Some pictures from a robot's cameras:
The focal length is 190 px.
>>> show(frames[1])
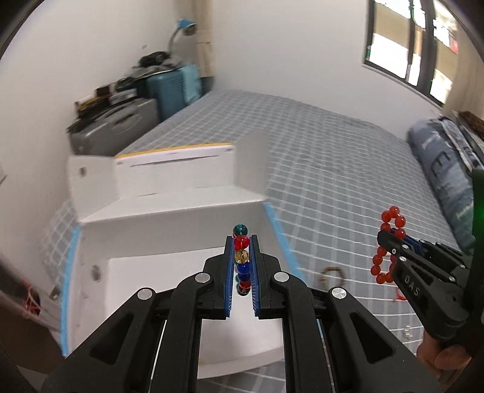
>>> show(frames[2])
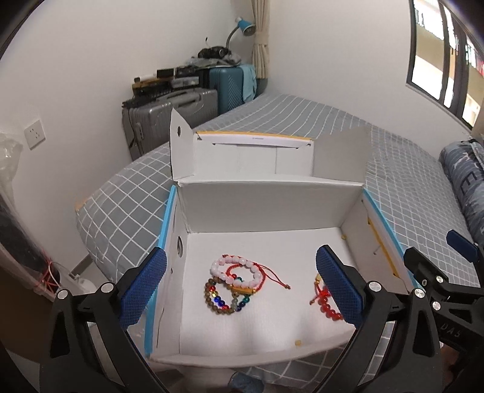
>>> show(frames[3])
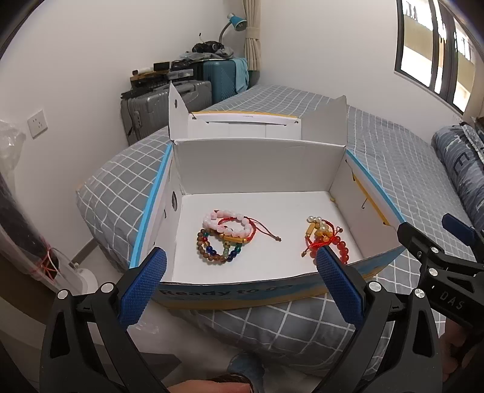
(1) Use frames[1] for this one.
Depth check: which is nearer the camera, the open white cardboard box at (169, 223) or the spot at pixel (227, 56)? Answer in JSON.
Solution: {"answer": "open white cardboard box at (169, 223)"}
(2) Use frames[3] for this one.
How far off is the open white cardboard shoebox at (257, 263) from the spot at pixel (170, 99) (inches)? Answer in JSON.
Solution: {"answer_in": 12.5}
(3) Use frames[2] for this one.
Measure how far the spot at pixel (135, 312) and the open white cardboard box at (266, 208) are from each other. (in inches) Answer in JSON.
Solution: {"answer_in": 10.7}
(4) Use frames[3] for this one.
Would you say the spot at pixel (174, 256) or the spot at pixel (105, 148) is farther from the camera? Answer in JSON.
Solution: {"answer": "spot at pixel (105, 148)"}
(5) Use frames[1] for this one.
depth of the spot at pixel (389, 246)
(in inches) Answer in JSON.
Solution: {"answer_in": 5.5}
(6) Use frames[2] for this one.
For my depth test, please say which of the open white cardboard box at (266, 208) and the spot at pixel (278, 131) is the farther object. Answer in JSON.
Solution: {"answer": "spot at pixel (278, 131)"}
